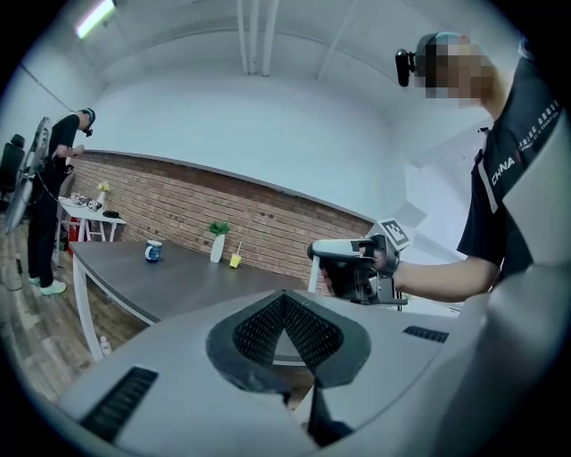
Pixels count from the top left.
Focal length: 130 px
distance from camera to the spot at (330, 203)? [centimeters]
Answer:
108.6 cm
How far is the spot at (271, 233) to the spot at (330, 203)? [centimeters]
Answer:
55.6 cm
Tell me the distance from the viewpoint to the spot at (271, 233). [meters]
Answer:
1.122 m
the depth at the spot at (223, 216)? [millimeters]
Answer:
1071 mm
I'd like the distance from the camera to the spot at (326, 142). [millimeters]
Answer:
1122 mm
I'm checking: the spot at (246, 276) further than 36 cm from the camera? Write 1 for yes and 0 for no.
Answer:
1
